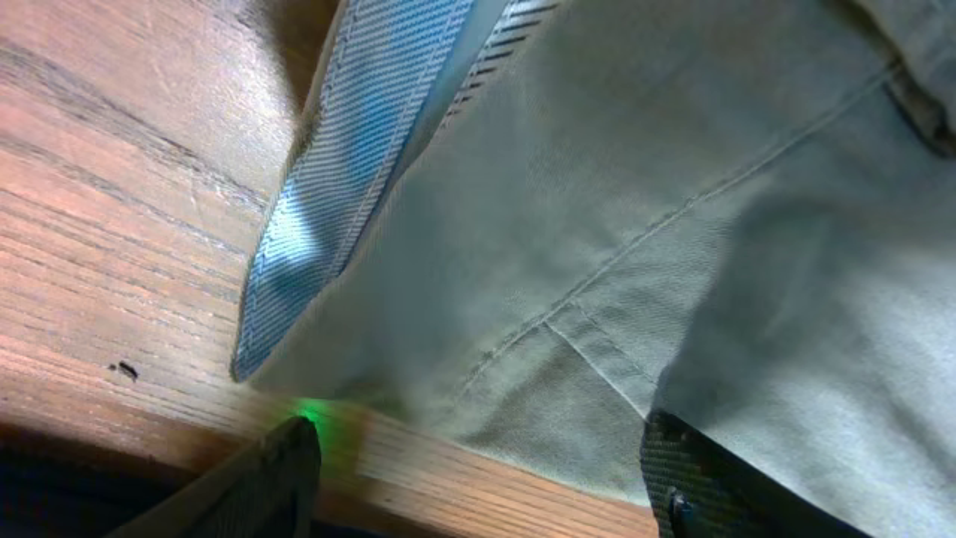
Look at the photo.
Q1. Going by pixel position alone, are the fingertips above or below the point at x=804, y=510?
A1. above

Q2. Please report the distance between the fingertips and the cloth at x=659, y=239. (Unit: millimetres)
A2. 52

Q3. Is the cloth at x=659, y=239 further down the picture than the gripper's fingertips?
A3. no

